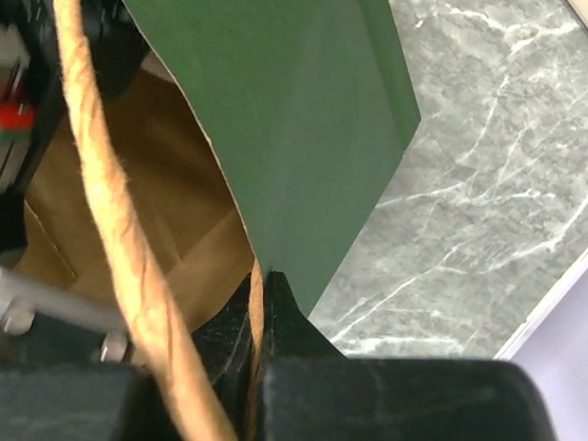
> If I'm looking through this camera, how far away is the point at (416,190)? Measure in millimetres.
~426 millimetres
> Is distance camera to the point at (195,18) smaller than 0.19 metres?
yes
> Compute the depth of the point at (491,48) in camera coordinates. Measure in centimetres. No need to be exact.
~41 centimetres
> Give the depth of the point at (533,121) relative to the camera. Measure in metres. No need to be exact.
~0.42 metres
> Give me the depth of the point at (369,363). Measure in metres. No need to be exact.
~0.03 metres
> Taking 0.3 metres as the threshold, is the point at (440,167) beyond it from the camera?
yes
